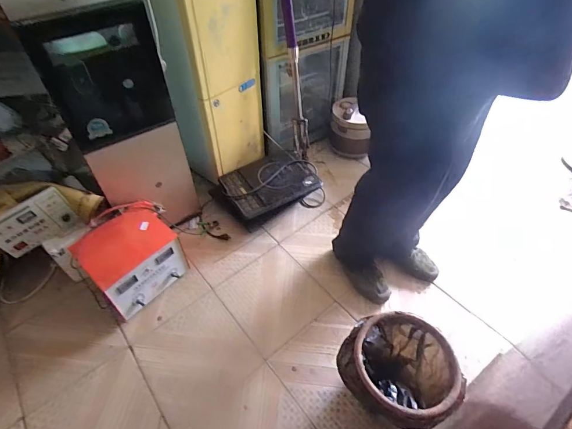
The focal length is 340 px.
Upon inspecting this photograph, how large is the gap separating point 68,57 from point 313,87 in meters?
1.119

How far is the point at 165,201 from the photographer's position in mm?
1223

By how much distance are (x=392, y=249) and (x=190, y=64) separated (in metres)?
0.876

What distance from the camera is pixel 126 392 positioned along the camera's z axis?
953 millimetres

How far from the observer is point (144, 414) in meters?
0.938

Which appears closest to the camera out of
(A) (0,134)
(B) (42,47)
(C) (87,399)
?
(B) (42,47)

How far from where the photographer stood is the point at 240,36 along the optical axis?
3.694 ft

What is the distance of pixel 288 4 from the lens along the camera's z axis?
1135 millimetres

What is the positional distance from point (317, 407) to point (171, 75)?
104.0 centimetres

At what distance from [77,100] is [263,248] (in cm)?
77.8

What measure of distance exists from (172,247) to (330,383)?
620 mm

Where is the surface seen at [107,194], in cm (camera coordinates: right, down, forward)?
(-56.9, -6.6, 105.5)

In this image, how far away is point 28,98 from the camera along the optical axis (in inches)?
47.23

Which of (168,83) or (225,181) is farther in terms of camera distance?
(225,181)

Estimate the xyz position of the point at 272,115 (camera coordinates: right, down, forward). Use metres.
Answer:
(-0.060, -0.438, 1.473)

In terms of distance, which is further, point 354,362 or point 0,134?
point 0,134

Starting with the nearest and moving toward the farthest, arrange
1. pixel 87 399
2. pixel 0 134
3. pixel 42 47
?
pixel 42 47 → pixel 87 399 → pixel 0 134

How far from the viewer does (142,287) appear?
1057 mm

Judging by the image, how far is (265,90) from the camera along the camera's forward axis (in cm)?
136.7

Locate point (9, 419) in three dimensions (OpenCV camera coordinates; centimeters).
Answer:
(-75.7, 55.7, 93.1)

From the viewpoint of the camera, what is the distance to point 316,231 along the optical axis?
1.382 metres

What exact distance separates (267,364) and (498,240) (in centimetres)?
99.3

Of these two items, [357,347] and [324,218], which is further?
[324,218]
